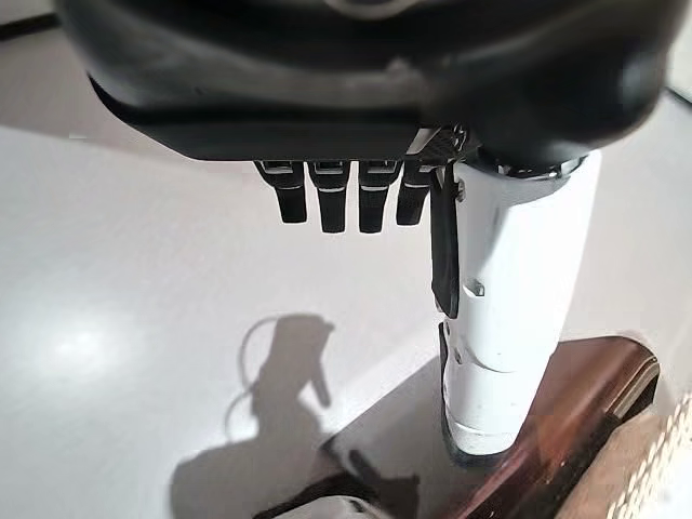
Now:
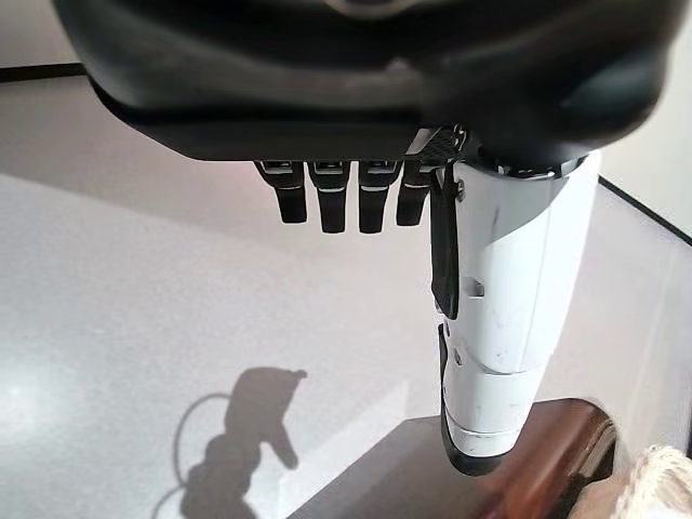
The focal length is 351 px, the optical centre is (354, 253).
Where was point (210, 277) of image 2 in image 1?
[243, 224]
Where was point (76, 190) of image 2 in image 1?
[107, 145]
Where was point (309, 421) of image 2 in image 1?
[347, 356]
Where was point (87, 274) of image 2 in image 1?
[129, 227]
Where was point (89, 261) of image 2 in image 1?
[129, 214]
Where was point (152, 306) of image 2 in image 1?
[193, 255]
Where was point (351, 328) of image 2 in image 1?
[384, 268]
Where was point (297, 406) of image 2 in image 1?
[335, 342]
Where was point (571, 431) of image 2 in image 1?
[608, 370]
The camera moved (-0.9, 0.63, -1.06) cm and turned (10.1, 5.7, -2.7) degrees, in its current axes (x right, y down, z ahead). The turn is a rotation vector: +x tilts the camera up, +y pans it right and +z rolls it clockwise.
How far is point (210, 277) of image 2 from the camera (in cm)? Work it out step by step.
Same point in image 1: (243, 224)
Lens distortion: small
Corrected for the turn = (243, 224) rotated by (-10.1, -5.7, 2.7) degrees = (203, 280)
Disparity in x = 203 - 210 = -7 px, too small to triangulate
Depth by eye: about 66.1 cm
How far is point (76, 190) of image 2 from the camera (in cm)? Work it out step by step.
Same point in image 1: (107, 145)
Lens distortion: small
Corrected for the turn = (107, 145) rotated by (-10.1, -5.7, 2.7) degrees = (67, 192)
Disparity in x = 67 - 76 = -9 px, too small to triangulate
Depth by eye: about 71.4 cm
